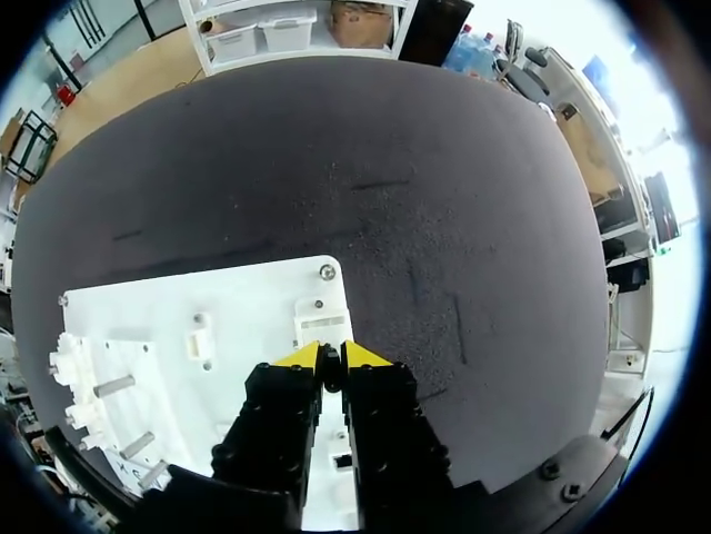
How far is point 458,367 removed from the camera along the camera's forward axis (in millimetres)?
146

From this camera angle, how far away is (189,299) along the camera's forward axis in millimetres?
127

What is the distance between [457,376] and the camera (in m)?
0.145

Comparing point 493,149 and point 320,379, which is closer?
point 320,379

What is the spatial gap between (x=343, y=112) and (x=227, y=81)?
0.435 ft

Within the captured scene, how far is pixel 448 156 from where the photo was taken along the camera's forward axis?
175 millimetres

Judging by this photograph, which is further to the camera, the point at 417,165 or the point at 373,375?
the point at 417,165

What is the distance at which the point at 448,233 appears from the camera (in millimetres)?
162

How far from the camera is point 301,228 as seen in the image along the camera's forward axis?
150mm

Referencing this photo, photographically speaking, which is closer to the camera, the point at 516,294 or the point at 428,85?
the point at 516,294

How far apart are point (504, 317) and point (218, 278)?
0.216 meters

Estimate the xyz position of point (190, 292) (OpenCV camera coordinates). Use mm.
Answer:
(-98, 21, 128)

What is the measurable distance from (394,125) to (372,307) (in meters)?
0.150

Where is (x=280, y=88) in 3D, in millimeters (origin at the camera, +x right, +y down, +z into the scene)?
(-58, -159, 170)

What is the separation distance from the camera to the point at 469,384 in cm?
14.5

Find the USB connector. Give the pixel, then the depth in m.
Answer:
(331, 368), 0.096 m

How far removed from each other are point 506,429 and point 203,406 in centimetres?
26.2

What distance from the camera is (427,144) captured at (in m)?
0.174
